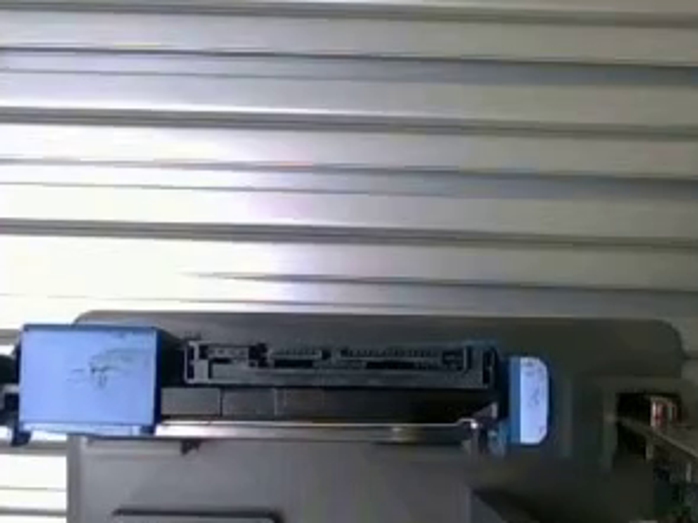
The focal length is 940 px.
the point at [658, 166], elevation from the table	0.0 inches
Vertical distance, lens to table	13.3 inches
